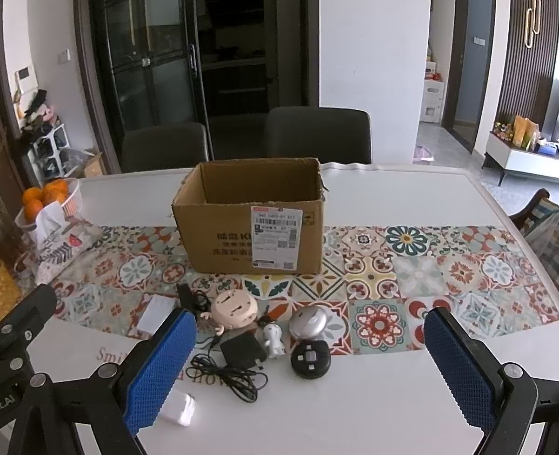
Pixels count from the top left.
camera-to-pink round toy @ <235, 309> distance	0.414 m
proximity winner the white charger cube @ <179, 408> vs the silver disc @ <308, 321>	the white charger cube
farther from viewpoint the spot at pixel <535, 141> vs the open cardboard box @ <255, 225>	the spot at pixel <535, 141>
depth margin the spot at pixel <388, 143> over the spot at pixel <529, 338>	1.291 m
